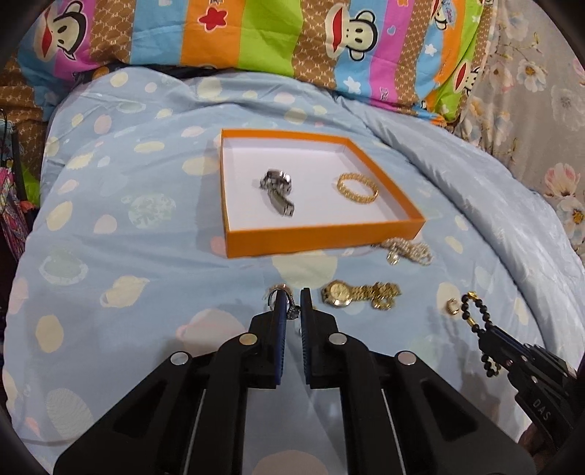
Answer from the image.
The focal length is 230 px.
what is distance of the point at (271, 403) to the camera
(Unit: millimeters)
109 mm.
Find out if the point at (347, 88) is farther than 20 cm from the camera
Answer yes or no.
Yes.
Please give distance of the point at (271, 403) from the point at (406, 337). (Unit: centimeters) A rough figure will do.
12 cm.
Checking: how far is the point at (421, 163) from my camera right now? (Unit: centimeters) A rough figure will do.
39 cm.
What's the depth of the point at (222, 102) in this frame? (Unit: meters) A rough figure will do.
0.37 m.
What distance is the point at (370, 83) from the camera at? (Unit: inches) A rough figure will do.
22 in.
